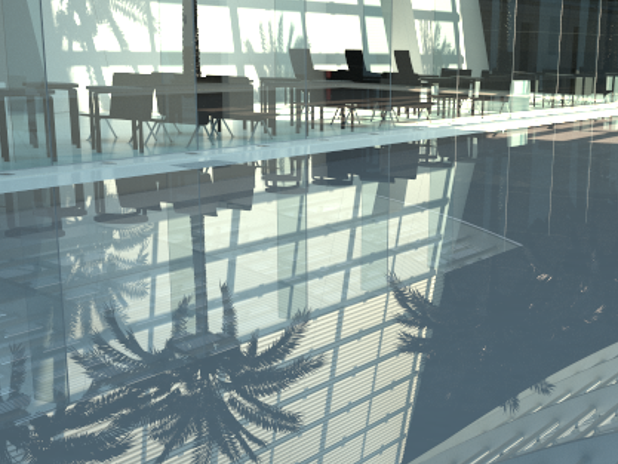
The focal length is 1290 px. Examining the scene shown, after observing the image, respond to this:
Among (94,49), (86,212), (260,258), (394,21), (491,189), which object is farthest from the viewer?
(394,21)

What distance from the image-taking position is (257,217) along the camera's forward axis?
11.8 meters

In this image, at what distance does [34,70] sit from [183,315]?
796 cm

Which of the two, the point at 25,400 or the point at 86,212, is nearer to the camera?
the point at 25,400

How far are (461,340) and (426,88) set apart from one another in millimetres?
17021

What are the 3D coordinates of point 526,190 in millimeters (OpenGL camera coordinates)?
(2388, 463, -14461)

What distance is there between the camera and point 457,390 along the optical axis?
19.6 ft

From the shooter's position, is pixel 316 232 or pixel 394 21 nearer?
pixel 316 232

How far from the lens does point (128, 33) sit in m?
16.3

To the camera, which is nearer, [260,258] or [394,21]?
[260,258]

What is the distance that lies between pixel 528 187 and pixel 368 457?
10141 mm

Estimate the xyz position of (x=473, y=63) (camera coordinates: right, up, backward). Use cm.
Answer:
(314, 313, -2552)

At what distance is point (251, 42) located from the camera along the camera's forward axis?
18681 mm

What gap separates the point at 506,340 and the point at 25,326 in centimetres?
259

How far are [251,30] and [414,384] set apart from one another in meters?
13.1

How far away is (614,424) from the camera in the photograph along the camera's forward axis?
17.8 ft

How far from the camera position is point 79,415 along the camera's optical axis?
18.1 feet

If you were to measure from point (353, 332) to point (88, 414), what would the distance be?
2023mm

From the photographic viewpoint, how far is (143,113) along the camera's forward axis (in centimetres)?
1664

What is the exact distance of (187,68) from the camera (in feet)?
57.1

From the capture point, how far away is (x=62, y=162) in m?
15.4

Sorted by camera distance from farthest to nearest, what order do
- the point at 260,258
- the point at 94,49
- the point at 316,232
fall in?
the point at 94,49
the point at 316,232
the point at 260,258

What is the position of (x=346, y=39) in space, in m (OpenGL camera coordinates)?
(0.61, 2.87, -21.03)
